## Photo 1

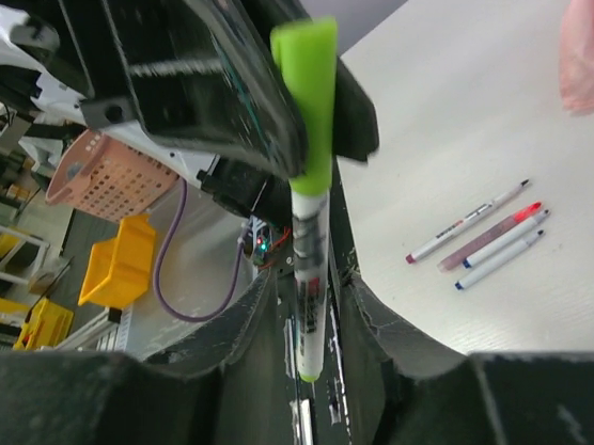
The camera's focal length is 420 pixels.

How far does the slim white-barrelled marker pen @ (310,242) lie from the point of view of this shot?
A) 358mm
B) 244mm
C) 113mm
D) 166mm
C
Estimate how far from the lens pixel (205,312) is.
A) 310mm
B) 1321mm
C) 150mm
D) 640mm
D
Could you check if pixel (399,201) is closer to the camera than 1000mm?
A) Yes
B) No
A
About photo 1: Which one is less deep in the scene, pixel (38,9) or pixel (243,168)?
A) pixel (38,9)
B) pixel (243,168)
A
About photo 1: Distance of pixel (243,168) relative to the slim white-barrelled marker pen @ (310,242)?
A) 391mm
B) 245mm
A
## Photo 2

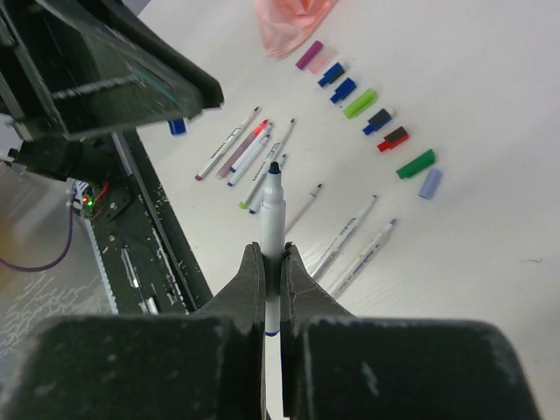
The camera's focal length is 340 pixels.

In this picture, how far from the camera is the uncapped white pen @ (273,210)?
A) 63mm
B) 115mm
B
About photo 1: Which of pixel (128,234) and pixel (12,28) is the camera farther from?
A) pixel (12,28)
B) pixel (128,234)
B
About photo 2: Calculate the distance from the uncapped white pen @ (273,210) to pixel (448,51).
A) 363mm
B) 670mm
A
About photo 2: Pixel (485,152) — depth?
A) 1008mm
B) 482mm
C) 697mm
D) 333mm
D
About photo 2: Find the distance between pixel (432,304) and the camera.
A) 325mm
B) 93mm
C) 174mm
A
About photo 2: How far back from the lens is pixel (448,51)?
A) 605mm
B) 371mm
B
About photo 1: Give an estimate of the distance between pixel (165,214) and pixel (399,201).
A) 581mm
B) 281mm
A
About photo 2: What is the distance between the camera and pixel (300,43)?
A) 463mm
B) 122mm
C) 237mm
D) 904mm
A
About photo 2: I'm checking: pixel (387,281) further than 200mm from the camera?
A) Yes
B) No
A
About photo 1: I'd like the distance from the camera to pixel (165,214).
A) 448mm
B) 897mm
B
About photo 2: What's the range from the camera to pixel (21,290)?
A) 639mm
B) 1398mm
A
